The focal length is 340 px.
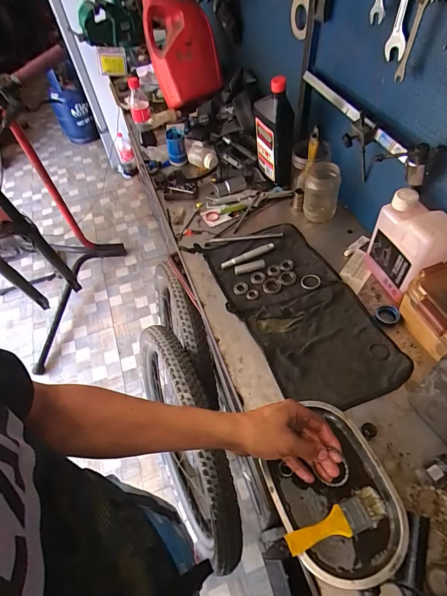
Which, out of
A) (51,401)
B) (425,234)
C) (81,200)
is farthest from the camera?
(81,200)

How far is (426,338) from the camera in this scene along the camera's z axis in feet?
1.85

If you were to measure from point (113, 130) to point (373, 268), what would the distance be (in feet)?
5.97

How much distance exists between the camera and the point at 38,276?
1821 mm

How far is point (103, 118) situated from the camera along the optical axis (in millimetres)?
1986

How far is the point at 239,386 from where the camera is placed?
57.6 centimetres

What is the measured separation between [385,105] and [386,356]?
1.430 ft

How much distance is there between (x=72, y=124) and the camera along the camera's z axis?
244.2 centimetres

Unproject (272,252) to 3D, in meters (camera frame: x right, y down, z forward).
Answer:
(0.107, -0.099, 0.735)

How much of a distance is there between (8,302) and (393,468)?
1.91 meters

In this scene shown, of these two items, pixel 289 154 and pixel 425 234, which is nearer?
pixel 425 234

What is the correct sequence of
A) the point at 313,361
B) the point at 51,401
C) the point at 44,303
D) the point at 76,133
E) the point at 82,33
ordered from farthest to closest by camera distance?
1. the point at 76,133
2. the point at 82,33
3. the point at 44,303
4. the point at 313,361
5. the point at 51,401

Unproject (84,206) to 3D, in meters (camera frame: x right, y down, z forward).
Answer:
(-0.902, -0.590, 2.185)

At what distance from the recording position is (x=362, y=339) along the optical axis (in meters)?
0.60

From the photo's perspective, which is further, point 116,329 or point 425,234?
point 116,329

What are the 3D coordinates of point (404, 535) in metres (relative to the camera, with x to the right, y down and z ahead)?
(0.225, 0.296, 0.420)

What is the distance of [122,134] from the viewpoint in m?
2.03

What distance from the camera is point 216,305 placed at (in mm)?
681

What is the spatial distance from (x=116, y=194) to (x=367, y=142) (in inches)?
75.28

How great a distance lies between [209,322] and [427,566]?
0.46m

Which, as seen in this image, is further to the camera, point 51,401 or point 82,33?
point 82,33

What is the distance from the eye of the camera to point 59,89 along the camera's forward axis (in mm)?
2267

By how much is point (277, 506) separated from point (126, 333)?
1.30m
